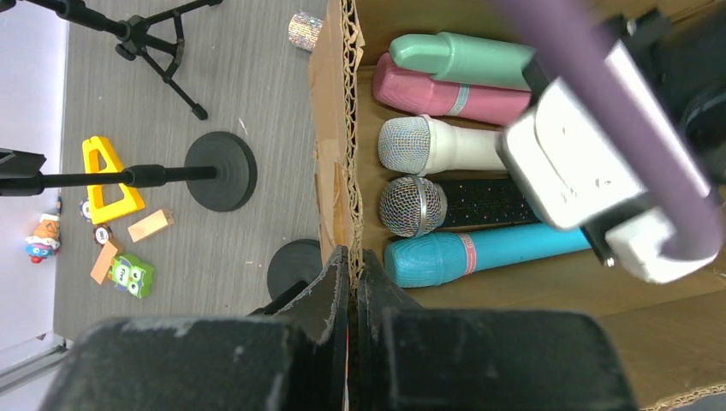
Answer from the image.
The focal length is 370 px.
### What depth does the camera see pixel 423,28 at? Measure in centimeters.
Looks like 24.8 centimeters.

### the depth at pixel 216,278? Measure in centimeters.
It's roughly 53.5 centimeters from the lens.

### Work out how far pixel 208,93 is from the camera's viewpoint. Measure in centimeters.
It's about 50.3 centimeters away.

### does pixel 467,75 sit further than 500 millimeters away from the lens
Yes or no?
no

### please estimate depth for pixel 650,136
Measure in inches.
Approximately 4.1 inches.

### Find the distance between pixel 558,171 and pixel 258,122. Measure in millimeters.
Somewhere around 429 millimeters.

